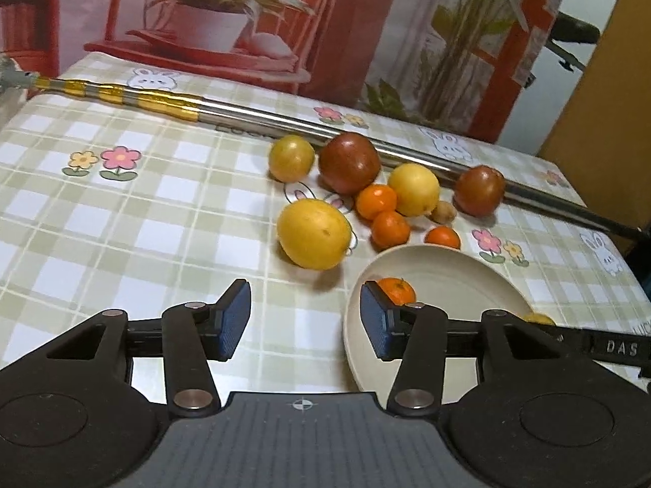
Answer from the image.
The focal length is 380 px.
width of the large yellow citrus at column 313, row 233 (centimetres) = 5.7
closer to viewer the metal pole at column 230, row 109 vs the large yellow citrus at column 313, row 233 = large yellow citrus
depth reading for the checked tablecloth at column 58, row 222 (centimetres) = 25.2
